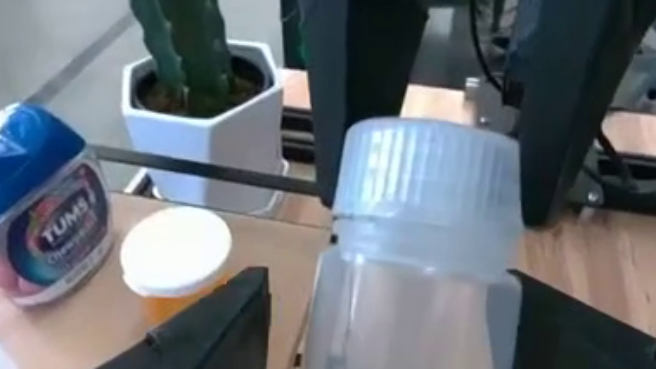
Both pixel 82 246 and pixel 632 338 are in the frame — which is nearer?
pixel 632 338

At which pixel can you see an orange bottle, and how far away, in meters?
(173, 257), 0.230 meters

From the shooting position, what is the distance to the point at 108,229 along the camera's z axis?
31.2 cm

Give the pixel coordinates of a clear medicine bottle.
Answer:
(393,335)

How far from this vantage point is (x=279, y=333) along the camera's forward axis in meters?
0.275

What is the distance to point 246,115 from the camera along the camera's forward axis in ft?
1.463

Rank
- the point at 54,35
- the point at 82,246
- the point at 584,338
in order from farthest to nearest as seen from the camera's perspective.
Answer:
the point at 54,35 → the point at 82,246 → the point at 584,338

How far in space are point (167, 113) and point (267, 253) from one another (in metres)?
0.196

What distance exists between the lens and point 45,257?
0.269m

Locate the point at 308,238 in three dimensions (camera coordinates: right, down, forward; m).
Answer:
(-0.011, 0.031, 0.325)

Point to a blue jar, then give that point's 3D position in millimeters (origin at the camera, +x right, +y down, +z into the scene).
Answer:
(26, 220), at (-135, 16, 253)

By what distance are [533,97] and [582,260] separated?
458mm

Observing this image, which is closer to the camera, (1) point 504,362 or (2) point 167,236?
(1) point 504,362

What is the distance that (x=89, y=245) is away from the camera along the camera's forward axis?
29.3cm

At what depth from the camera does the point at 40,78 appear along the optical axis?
7.560ft

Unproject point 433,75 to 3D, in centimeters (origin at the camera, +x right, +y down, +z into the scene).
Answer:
(42.4, -43.6, 225.1)

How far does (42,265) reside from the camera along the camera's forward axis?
26.9cm

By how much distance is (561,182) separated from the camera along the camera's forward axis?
0.096 m

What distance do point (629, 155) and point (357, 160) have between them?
574 mm

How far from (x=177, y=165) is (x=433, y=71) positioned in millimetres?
1989
